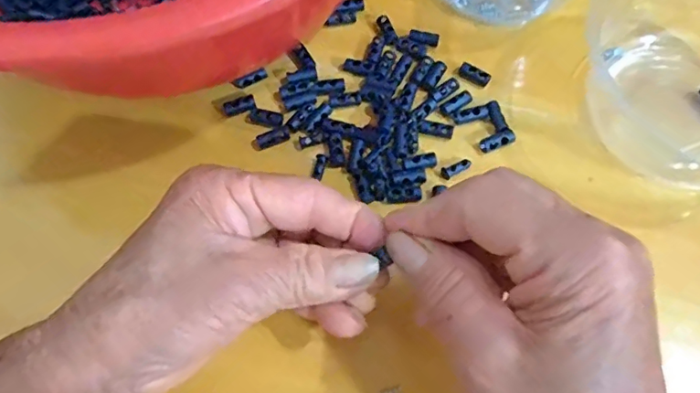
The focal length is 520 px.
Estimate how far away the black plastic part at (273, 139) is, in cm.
29.4
